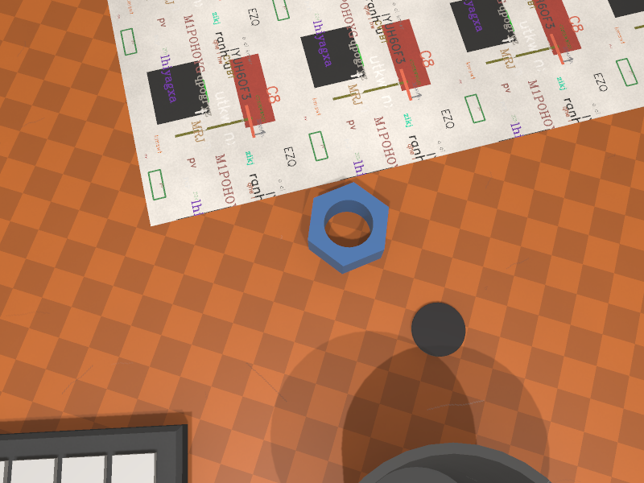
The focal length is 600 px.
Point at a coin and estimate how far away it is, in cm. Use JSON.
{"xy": [438, 329], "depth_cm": 25.4}
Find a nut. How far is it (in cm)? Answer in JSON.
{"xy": [355, 204], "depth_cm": 25.7}
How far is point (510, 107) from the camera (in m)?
0.281
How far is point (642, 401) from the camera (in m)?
0.248
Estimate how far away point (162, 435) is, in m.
0.232
